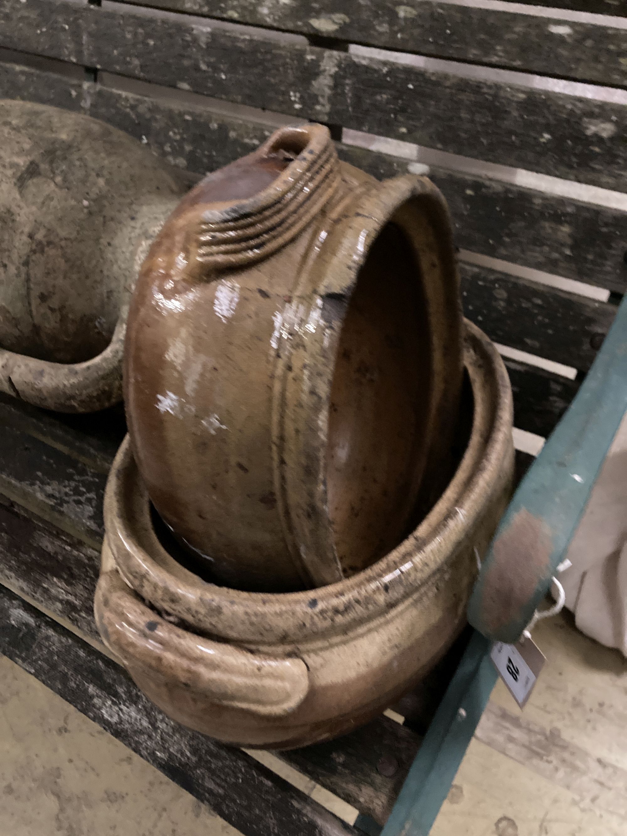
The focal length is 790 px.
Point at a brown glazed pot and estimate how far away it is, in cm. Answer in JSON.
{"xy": [295, 365], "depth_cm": 45.1}
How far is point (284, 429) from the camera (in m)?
0.46
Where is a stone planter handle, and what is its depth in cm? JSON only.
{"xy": [195, 657], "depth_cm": 46.7}
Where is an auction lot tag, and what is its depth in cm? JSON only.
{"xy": [518, 666], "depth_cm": 56.5}
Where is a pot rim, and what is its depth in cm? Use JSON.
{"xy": [323, 352], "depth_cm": 44.7}
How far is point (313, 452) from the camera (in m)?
0.46
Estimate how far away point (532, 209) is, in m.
0.79
